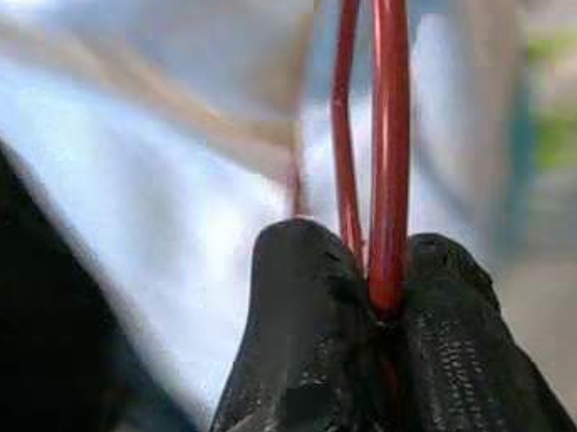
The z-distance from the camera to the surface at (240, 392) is 6.4 cm.
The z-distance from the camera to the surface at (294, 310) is 6.9 cm.
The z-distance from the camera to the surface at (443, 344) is 6.8 cm.
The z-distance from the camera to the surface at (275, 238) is 8.5 cm.
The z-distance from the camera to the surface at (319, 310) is 6.8 cm.
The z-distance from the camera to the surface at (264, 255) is 8.2 cm.
